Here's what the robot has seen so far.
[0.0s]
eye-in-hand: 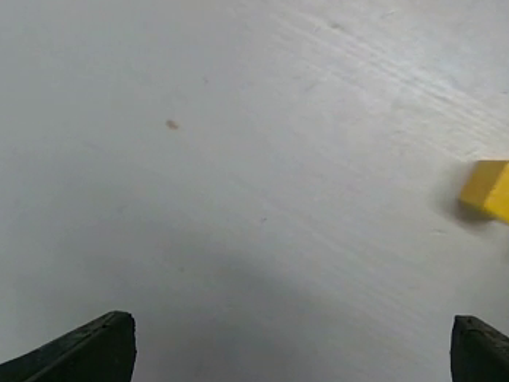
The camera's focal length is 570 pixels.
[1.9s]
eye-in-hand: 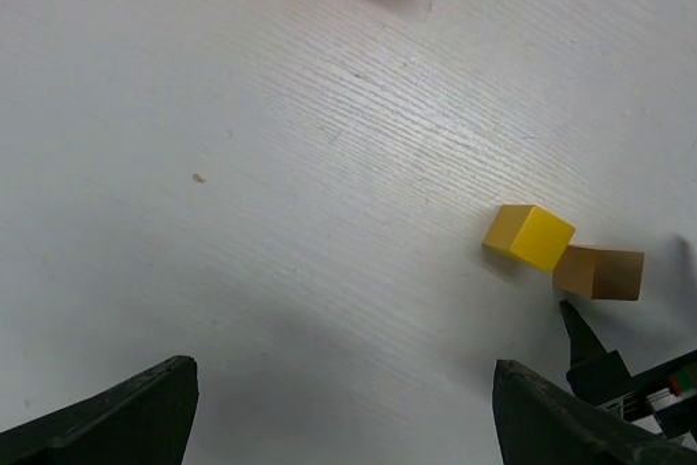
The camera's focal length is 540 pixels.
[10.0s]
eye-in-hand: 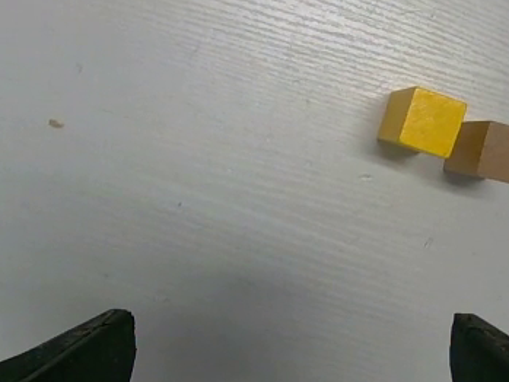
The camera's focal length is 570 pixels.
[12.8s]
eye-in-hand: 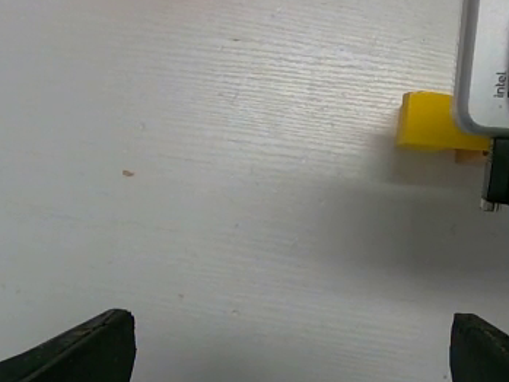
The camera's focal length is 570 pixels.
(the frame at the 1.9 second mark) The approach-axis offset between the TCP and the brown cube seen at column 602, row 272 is 9.5 centimetres.
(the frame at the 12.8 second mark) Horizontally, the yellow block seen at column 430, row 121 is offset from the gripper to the right.
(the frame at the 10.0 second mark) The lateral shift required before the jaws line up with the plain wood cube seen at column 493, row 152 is 8.5 centimetres to the right.
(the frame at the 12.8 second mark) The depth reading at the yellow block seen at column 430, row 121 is 29.4 centimetres.
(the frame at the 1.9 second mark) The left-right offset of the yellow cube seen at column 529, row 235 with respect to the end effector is 8.4 centimetres to the right.
